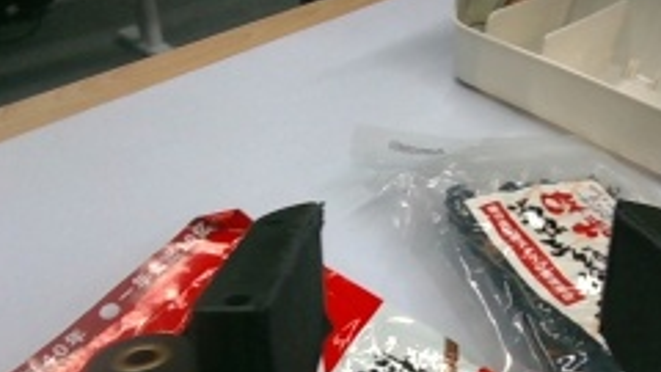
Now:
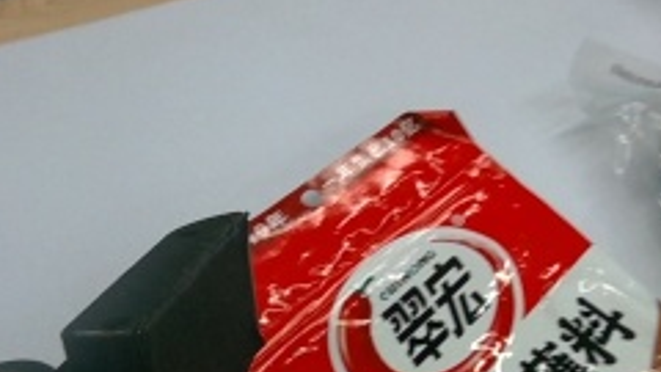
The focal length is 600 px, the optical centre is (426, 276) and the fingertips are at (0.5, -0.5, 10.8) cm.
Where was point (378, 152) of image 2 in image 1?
[173, 258]
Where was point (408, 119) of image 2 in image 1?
[199, 223]
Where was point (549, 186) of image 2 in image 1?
[345, 257]
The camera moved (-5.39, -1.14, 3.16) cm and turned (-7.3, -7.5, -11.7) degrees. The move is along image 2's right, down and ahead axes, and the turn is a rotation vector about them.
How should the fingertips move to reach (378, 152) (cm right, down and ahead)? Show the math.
Same point in image 1: (173, 258)
Lens distortion: small
Corrected for the turn = (173, 258) rotated by (7.3, 7.5, 11.7) degrees = (274, 142)
Shift in x = 274 - 378 = -104 px
Pixels from centre = 274 - 426 = -152 px
Depth = (focal length × move right - pixels from centre × move ahead) / shift = (600 × (-5.39) - (-152) × 3.16) / (-104) = (-3234 - (-480.32)) / (-104) = -2753.68 / (-104) = 26.5 cm
Right of the camera = (x - centre x) × depth / focal length = (378 - 426) × 26.5 / 600 = -2.1 cm
Down from the camera = (y - centre y) × depth / focal length = (152 - 276) × 26.5 / 600 = -5.5 cm
From the fingertips = (right, down, depth) - fingertips = (-2.1, -5.5, 26.5) - (0.5, -0.5, 10.8) = (-2.6, -5.0, 15.7) cm
Between the fingers? no
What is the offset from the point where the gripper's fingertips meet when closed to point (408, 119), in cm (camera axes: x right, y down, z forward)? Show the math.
Same point in image 1: (199, 223)
Lens distortion: small
Corrected for the turn = (199, 223) rotated by (7.3, 7.5, 11.7) degrees = (303, 112)
Shift in x = 303 - 408 = -105 px
Pixels from centre = 303 - 426 = -123 px
Depth = (focal length × move right - pixels from centre × move ahead) / shift = (600 × (-5.39) - (-123) × 3.16) / (-105) = (-3234 - (-388.68)) / (-105) = -2845.32 / (-105) = 27.1 cm
Right of the camera = (x - centre x) × depth / focal length = (408 - 426) × 27.1 / 600 = -0.8 cm
Down from the camera = (y - centre y) × depth / focal length = (119 - 276) × 27.1 / 600 = -7.1 cm
From the fingertips = (right, down, depth) - fingertips = (-0.8, -7.1, 27.1) - (0.5, -0.5, 10.8) = (-1.3, -6.6, 16.3) cm
Between the fingers? no
